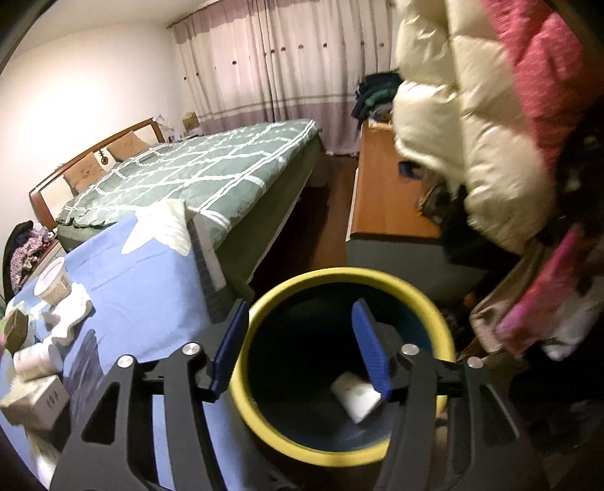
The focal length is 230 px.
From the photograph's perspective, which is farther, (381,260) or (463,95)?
(381,260)

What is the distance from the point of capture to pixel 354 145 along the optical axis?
2.57 meters

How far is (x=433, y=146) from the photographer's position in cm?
22.5

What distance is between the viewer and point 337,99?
7.510 ft

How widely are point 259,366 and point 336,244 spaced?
4.447ft

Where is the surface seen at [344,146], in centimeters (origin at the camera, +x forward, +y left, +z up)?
(260.8, -54.5, 122.8)

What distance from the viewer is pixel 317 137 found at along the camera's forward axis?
1.85 m

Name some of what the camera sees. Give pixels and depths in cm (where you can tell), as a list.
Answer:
- wooden desk (385, 204): 64.0 cm
- bin (261, 416): 17.0 cm
- white bottle (36, 361)
- small box (36, 402)

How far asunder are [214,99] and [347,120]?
1.84 metres

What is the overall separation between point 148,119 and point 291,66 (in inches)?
76.33

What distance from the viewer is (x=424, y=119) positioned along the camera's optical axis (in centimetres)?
21.5

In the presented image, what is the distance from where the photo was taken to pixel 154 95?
217.7 centimetres

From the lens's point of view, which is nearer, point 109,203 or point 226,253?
point 226,253

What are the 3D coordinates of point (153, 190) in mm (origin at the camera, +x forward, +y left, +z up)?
(1111, 842, 327)

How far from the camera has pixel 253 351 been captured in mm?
242

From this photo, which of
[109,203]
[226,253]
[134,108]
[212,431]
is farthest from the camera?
[134,108]

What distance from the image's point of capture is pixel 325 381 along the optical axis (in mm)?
348

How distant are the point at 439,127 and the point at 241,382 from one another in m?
0.34
